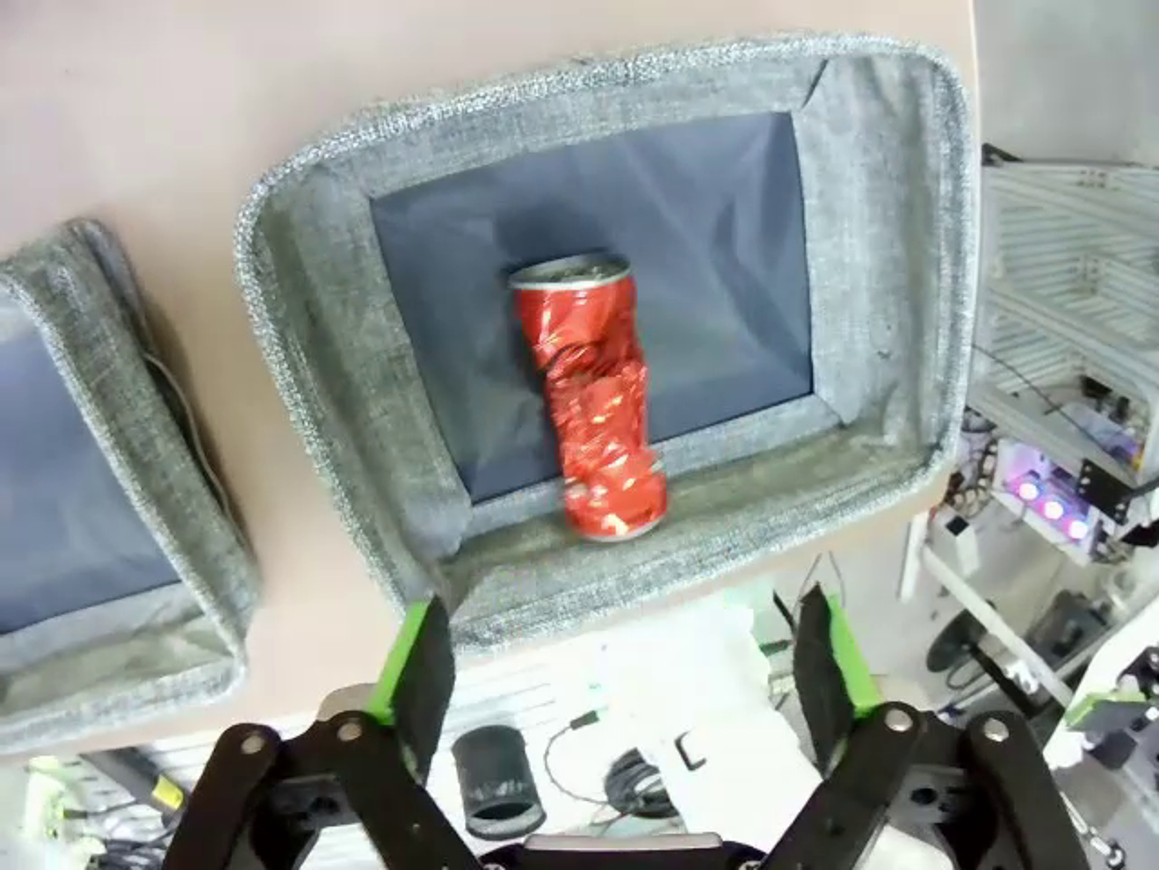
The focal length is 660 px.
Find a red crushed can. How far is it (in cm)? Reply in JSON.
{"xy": [589, 401], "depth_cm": 27.1}
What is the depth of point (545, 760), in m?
0.686
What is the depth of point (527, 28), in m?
0.239
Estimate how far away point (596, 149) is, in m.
0.266
